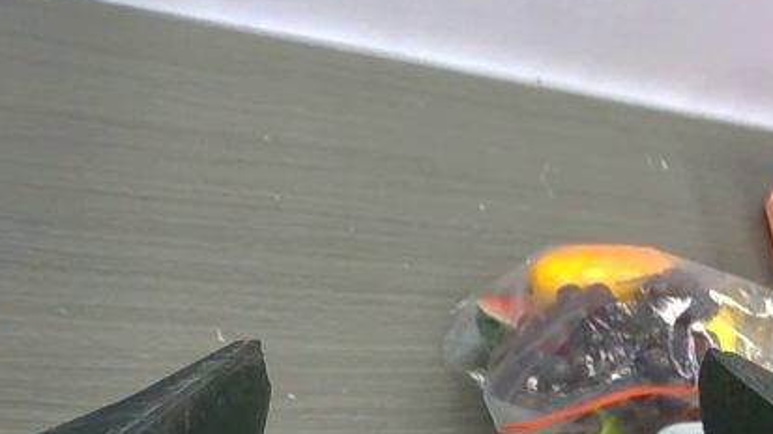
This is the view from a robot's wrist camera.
Question: Report the distance the orange-yellow fruit at x=596, y=270 lies ahead of the fingertips along the gripper's heading. I need it in cm. Return JSON.
Answer: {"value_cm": 24.7}

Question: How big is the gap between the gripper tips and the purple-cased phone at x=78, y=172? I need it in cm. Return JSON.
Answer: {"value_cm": null}

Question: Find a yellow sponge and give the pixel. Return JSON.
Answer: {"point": null}

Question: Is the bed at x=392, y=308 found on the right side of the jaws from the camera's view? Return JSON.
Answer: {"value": null}

